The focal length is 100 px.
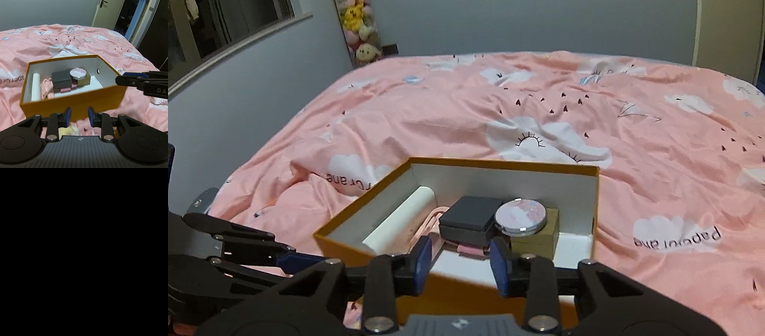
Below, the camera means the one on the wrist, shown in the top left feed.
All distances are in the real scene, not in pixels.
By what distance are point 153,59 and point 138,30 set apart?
653 millimetres

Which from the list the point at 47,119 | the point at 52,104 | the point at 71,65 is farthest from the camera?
the point at 71,65

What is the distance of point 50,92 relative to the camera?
311 mm

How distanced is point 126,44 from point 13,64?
900 mm

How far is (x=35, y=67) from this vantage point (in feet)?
1.067

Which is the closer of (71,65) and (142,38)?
(71,65)

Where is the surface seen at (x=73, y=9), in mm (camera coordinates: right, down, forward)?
(-199, -1489, 1496)

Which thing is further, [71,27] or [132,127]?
[71,27]

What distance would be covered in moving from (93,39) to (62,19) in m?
1.351

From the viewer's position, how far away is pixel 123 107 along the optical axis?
0.906 feet

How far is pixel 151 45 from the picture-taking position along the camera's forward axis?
1.387 metres

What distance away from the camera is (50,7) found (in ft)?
4.152

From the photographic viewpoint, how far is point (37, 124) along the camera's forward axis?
0.072 meters

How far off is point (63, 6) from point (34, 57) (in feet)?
5.582

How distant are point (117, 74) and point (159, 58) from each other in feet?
5.541

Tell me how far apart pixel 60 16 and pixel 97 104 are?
1933 mm

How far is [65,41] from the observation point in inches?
19.28

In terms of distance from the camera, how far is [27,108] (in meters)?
0.177

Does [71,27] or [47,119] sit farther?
[71,27]

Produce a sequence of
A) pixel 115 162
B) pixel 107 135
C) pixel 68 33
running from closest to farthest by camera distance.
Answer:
pixel 115 162, pixel 107 135, pixel 68 33

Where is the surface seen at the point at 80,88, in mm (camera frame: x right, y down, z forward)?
(-12, 16, 377)

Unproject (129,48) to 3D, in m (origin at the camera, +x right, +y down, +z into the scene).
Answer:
(0.404, -0.313, 0.750)

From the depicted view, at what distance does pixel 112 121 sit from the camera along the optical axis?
0.088 m
